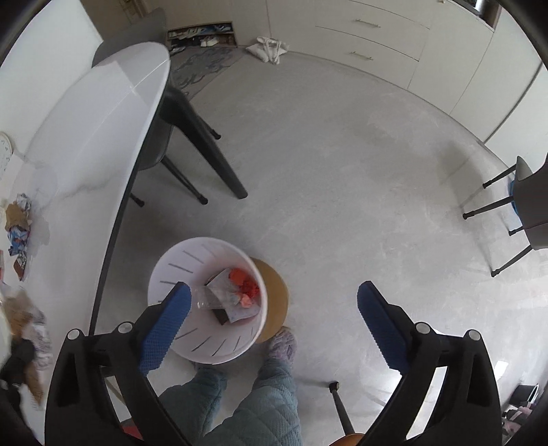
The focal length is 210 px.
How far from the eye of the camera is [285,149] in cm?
106.5

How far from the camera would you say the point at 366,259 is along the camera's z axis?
33.97 inches

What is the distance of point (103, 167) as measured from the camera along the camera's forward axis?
205 mm

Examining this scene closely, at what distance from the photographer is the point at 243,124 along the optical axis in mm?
1151

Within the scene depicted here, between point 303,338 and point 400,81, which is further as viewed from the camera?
point 400,81

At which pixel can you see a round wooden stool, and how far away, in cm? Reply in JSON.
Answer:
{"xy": [274, 298], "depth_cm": 66.0}

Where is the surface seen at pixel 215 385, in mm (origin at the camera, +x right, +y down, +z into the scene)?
(-216, 592, 598)

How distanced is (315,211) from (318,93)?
0.852m

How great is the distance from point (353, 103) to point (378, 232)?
860mm

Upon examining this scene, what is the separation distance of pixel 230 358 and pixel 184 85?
1.905 m

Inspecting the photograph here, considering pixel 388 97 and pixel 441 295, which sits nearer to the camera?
pixel 441 295

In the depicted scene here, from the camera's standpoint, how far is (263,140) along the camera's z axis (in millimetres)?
1097

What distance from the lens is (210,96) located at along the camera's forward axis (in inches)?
50.37

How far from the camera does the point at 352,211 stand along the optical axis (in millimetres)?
932

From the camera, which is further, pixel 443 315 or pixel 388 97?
pixel 388 97

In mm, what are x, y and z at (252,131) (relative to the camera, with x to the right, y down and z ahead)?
(-123, -544, 1125)

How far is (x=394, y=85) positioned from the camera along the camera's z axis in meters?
1.176

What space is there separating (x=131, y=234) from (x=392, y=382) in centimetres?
157.7

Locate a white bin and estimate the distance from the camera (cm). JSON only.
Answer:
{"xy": [191, 268], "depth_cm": 49.0}
